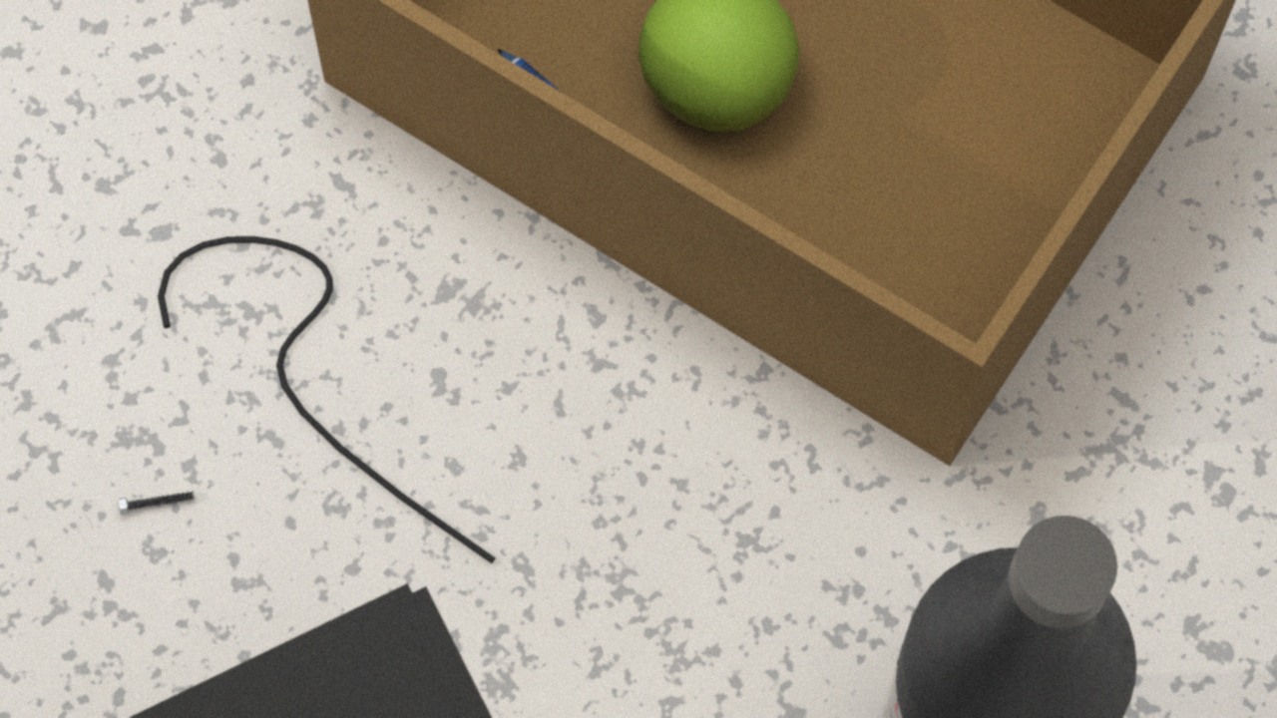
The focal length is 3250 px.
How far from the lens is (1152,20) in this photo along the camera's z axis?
130.4cm

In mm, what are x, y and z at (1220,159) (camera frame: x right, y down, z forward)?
(237, -81, 1322)

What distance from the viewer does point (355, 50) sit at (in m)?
1.27

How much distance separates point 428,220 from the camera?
4.302 ft

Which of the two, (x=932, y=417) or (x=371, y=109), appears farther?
(x=371, y=109)

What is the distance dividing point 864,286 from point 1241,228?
0.701 feet

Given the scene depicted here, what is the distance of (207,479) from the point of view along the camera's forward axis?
127.5cm

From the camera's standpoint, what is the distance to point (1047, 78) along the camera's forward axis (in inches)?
52.38

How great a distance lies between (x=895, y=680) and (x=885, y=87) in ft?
1.05

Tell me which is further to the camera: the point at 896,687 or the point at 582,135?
the point at 582,135

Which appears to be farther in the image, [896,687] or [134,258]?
[134,258]

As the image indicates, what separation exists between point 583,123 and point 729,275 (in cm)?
9.0

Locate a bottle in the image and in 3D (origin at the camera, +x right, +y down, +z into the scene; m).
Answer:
(1021, 633), at (0.116, 0.083, 0.985)

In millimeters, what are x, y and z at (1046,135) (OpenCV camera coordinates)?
(166, -91, 1322)

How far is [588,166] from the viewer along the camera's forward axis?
123.0 cm

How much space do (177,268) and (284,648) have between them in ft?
1.19

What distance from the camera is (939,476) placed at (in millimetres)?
1277

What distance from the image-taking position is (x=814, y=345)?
1251 millimetres
